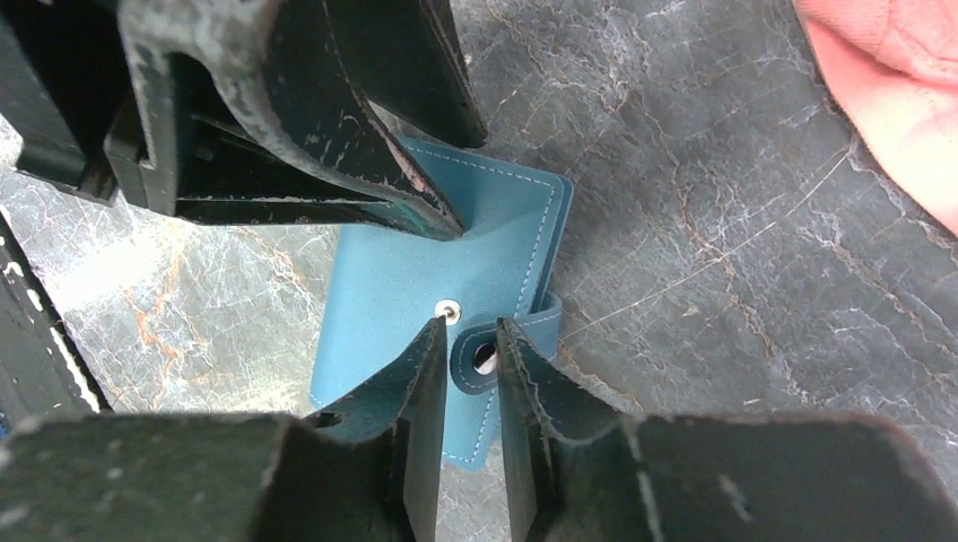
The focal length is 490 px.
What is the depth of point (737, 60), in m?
0.156
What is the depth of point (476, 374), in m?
0.153
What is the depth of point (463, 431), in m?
0.166
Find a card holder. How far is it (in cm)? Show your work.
Position in the image: (403, 276)
Endpoints: (333, 276), (557, 333)
Size in pixels = sqrt((557 - 333)**2 + (333 - 276)**2) = 231 px
Actual size ~ 8.3 cm
Distance = focal length * actual size / size in pixels = 490 * 8.3 / 231 = 17.6 cm
